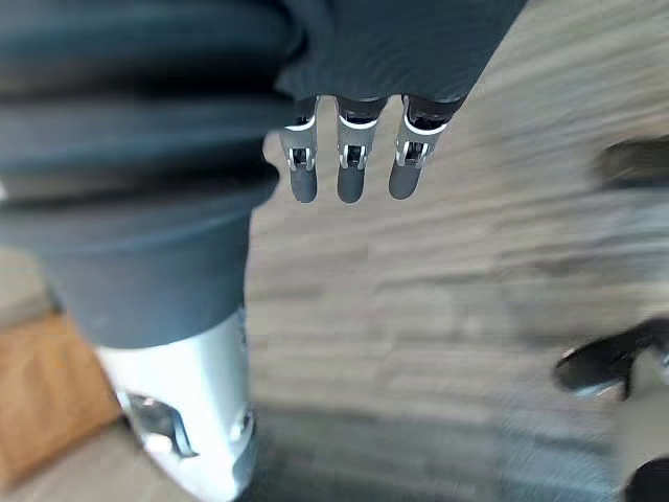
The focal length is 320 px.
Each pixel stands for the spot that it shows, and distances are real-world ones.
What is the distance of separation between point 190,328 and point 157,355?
10 millimetres

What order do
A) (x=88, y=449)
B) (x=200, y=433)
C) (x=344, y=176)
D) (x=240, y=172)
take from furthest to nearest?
1. (x=88, y=449)
2. (x=344, y=176)
3. (x=200, y=433)
4. (x=240, y=172)

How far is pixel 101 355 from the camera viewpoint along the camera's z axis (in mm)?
79

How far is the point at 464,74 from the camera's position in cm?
7.3

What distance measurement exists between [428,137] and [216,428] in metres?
0.126

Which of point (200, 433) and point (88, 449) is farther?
point (88, 449)

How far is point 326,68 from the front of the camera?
2.52 inches

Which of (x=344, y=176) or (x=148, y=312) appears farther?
(x=344, y=176)

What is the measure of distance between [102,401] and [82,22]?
4.438 feet

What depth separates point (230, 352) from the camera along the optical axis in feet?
0.269

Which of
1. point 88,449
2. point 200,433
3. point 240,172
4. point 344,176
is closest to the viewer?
point 240,172

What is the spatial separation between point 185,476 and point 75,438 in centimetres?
126.1

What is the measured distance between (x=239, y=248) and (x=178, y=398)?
0.043 metres

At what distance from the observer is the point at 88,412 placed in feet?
3.334

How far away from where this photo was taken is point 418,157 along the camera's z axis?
0.139 meters

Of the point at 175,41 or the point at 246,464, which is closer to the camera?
the point at 175,41

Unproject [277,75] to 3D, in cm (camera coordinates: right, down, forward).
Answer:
(-0.9, -3.4, 5.7)

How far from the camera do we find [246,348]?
94 mm

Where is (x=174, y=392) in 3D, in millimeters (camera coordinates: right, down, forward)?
(-39, 32, 78)

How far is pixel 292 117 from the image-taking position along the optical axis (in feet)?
0.209

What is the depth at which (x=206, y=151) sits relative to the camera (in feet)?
0.174

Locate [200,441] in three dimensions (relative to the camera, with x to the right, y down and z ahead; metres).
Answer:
(-0.036, 0.050, 0.088)

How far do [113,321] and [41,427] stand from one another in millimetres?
1246
